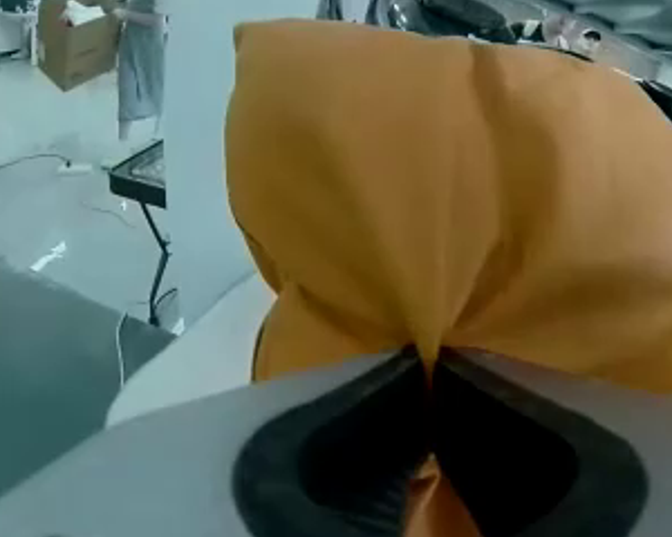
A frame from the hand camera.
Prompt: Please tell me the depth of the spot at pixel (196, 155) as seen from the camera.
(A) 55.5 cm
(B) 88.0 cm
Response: (A)

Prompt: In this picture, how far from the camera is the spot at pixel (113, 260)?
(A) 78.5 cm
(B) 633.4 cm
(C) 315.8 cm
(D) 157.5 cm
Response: (D)

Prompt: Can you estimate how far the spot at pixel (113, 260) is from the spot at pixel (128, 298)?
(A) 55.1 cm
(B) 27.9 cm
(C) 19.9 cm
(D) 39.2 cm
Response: (B)

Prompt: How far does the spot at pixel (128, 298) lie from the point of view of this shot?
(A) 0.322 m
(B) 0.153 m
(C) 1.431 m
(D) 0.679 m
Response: (C)

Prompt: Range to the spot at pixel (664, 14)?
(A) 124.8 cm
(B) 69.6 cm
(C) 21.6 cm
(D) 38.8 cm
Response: (D)

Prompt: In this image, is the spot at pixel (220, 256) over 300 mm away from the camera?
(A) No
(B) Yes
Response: (B)

